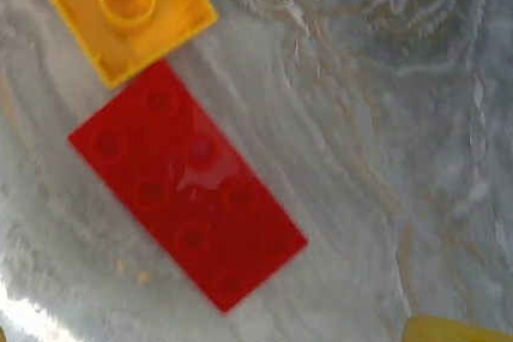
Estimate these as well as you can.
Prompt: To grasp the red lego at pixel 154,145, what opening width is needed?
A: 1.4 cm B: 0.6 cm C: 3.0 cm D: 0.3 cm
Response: C

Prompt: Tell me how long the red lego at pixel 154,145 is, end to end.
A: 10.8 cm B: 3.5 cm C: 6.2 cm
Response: C

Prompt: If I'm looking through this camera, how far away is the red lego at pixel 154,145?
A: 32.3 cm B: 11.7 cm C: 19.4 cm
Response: B

